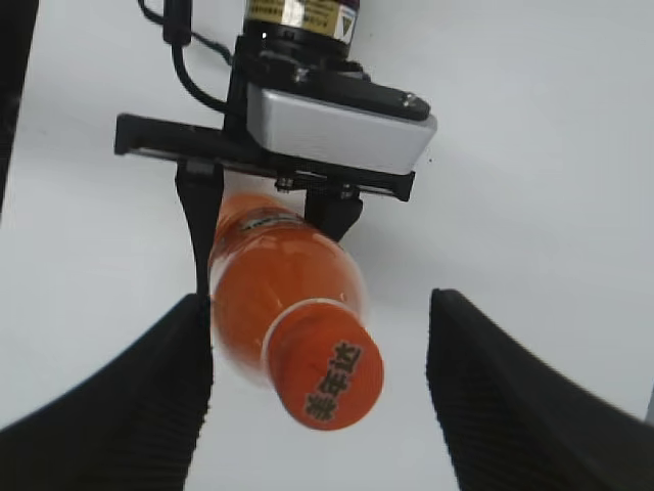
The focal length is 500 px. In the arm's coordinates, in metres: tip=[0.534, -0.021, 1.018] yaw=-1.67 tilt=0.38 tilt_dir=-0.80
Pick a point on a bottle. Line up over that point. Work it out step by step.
Bottle: at (287, 288)
Going straight down, the gripper lands at: (305, 307)
Error right in the image: about 0.000 m
Error up in the image: about 0.000 m
Image right, in the arm's axes = (cos(yaw), sin(yaw)) = (cos(-1.67), sin(-1.67)) = (-0.099, -0.995)
Image up, in the arm's axes = (-sin(yaw), cos(yaw)) = (0.995, -0.099)
Move = error right * image right + error up * image up = 0.000 * (-0.099, -0.995) + 0.000 * (0.995, -0.099) = (0.000, 0.000) m
Target = tip + move = (0.534, -0.021) + (0.000, 0.000) = (0.534, -0.021) m
Distance to move = sqrt(0.000^2 + 0.000^2) = 0.000 m
Already lined up (within 0.02 m)? 0.000 < 0.02, so yes
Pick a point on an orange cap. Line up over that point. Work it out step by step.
Orange cap: at (325, 365)
Going straight down, the gripper lands at: (305, 307)
Error right in the image: about 0.003 m
Error up in the image: about -0.013 m
Image right, in the arm's axes = (cos(yaw), sin(yaw)) = (cos(-1.67), sin(-1.67)) = (-0.099, -0.995)
Image up, in the arm's axes = (-sin(yaw), cos(yaw)) = (0.995, -0.099)
Move = error right * image right + error up * image up = 0.003 * (-0.099, -0.995) + (-0.013) * (0.995, -0.099) = (-0.013, -0.002) m
Target = tip + move = (0.534, -0.021) + (-0.013, -0.002) = (0.521, -0.023) m
Distance to move = sqrt((-0.013)^2 + (-0.002)^2) = 0.013 m
Already lined up (within 0.02 m)? 0.013 < 0.02, so yes
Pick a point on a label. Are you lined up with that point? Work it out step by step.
Label: at (325, 17)
Going straight down, the gripper lands at: (305, 307)
Error right in the image: about 0.035 m
Error up in the image: about 0.106 m
Image right, in the arm's axes = (cos(yaw), sin(yaw)) = (cos(-1.67), sin(-1.67)) = (-0.099, -0.995)
Image up, in the arm's axes = (-sin(yaw), cos(yaw)) = (0.995, -0.099)
Move = error right * image right + error up * image up = 0.035 * (-0.099, -0.995) + 0.106 * (0.995, -0.099) = (0.102, -0.045) m
Target = tip + move = (0.534, -0.021) + (0.102, -0.045) = (0.636, -0.066) m
Distance to move = sqrt(0.102^2 + (-0.045)^2) = 0.111 m
Lined up (within 0.02 m)? 0.111 >= 0.02, so no
